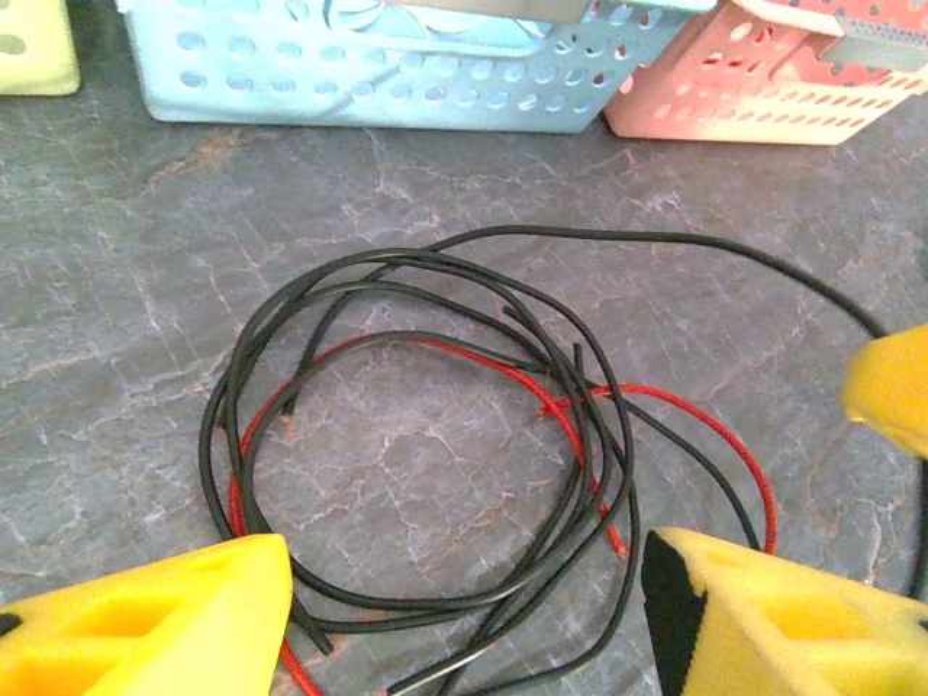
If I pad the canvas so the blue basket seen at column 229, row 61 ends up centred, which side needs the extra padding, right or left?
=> left
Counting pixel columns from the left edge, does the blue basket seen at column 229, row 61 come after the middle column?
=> no
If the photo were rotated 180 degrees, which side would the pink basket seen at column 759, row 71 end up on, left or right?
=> left
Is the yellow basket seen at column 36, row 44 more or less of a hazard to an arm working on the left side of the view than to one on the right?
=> more
